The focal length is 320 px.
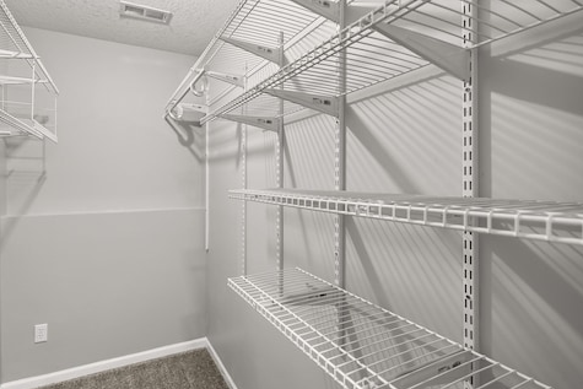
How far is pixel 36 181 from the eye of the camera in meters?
1.89

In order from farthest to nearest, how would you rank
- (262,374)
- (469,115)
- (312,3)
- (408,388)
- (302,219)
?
(262,374)
(302,219)
(312,3)
(469,115)
(408,388)

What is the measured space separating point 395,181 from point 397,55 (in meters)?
0.33

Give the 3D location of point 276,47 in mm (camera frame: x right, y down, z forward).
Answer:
(-71, -631, 1357)

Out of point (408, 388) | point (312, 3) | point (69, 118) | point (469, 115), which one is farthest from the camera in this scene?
point (69, 118)

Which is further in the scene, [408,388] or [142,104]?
[142,104]

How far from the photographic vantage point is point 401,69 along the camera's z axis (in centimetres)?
89

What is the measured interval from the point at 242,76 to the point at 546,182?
144 cm

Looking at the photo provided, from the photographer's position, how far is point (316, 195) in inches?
30.9

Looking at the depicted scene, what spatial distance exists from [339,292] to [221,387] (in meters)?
1.45

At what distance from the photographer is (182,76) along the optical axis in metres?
2.39

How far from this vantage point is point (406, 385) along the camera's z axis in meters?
0.62

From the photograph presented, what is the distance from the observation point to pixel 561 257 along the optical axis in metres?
0.60

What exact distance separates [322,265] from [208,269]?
1.52 m

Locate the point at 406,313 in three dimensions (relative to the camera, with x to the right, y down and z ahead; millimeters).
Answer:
(291, 307, 868)

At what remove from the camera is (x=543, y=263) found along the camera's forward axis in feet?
2.04

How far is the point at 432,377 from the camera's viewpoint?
0.62 m

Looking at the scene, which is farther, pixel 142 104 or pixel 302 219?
pixel 142 104

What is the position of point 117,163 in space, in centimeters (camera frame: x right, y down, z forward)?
(-126, -22, 216)

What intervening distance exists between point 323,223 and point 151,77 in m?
1.86

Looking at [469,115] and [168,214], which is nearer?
[469,115]

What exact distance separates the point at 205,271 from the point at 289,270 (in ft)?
4.45

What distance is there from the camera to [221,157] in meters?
2.16
